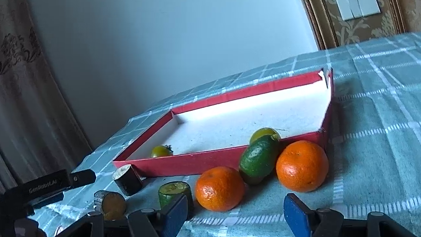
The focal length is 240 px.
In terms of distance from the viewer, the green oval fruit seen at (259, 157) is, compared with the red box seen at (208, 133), closer.
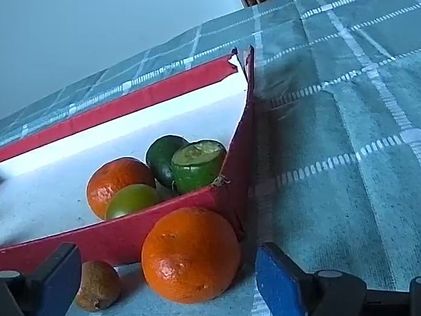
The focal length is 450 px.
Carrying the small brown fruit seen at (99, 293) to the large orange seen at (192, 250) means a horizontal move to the right in the frame.
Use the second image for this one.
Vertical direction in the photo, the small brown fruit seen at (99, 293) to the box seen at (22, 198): up.
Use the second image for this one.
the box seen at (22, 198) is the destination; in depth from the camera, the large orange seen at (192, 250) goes farther
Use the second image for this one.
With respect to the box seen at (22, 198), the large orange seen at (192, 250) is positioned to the right in the frame.
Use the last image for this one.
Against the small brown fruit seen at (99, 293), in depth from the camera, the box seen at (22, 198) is farther.
